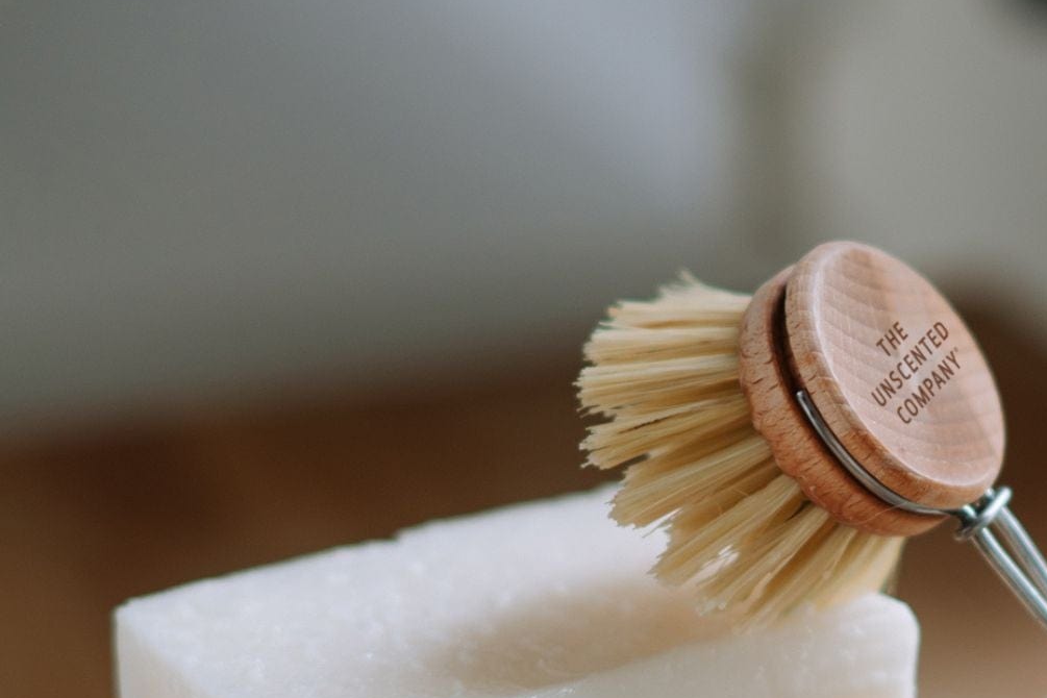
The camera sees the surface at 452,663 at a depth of 56.5 centimeters.
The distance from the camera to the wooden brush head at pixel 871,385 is 54.7 centimeters.
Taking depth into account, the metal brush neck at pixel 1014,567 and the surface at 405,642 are 9.2 centimeters apart.
